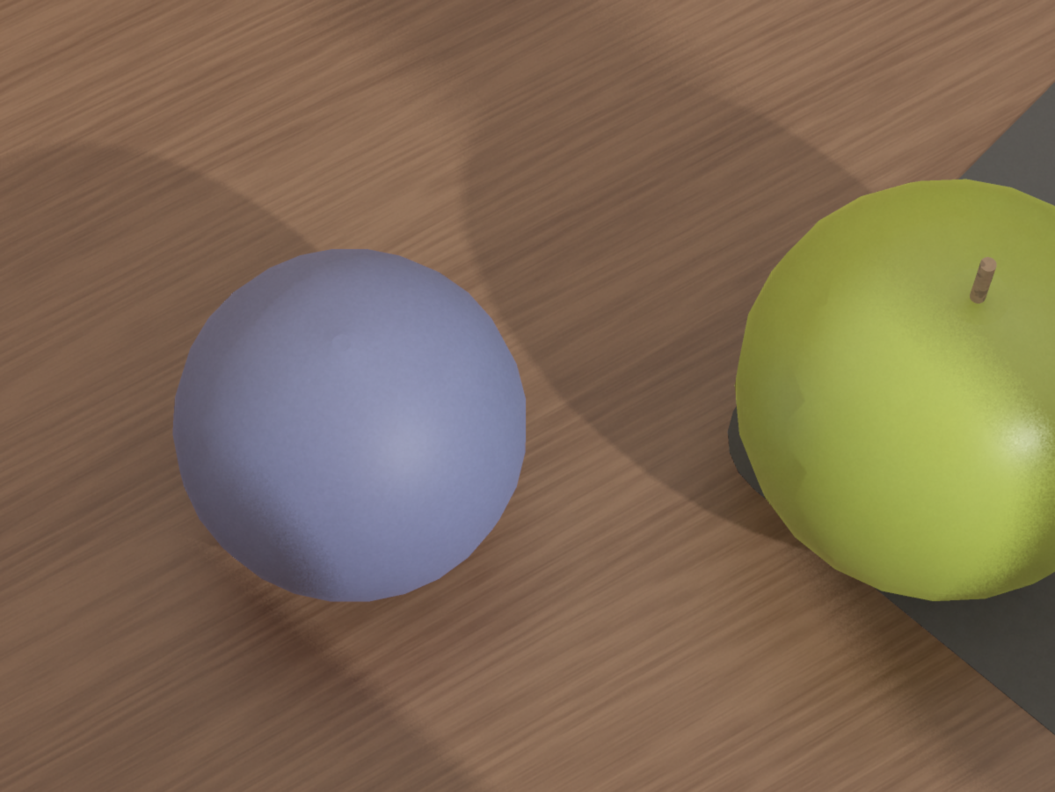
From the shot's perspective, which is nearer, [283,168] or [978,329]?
[978,329]

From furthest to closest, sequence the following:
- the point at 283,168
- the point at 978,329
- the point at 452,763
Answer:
1. the point at 283,168
2. the point at 452,763
3. the point at 978,329

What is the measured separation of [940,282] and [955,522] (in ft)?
0.12

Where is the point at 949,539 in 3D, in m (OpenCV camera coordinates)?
(0.066, 0.022, 0.417)

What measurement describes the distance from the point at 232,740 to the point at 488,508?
0.201ft

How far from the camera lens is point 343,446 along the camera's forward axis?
1.354ft

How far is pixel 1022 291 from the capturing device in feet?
1.36

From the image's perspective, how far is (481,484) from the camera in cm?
42.5

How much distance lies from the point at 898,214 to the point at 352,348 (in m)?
0.09

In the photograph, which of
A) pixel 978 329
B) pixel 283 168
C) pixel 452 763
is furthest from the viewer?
pixel 283 168

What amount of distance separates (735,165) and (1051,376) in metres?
0.11

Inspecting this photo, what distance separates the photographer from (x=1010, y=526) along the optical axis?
41.5cm

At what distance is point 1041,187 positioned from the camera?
0.50 m

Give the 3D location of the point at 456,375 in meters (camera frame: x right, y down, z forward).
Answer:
(-0.011, -0.003, 0.420)

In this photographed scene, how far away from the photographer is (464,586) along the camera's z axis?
461 millimetres

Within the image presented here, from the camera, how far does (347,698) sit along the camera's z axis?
1.481 feet

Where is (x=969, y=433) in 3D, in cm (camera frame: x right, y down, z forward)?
(6.8, 0.6, 40.9)

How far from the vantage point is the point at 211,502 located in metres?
0.43

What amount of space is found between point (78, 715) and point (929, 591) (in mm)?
143

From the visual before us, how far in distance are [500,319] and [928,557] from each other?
101 millimetres

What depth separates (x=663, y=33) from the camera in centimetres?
51.2
